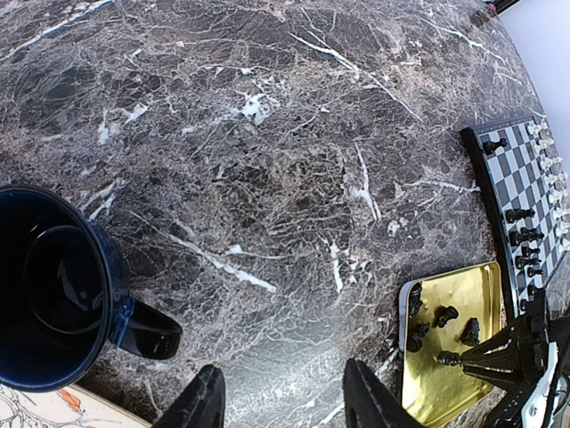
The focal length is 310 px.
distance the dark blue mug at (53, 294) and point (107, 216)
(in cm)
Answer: Around 6.6 centimetres
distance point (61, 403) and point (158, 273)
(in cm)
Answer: Around 11.9 centimetres
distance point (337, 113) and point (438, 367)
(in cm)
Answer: Around 27.6 centimetres
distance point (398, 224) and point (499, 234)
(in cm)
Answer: Around 17.5 centimetres
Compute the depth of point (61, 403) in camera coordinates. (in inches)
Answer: Around 5.5 inches
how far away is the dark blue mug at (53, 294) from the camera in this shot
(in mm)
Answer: Around 160 millimetres
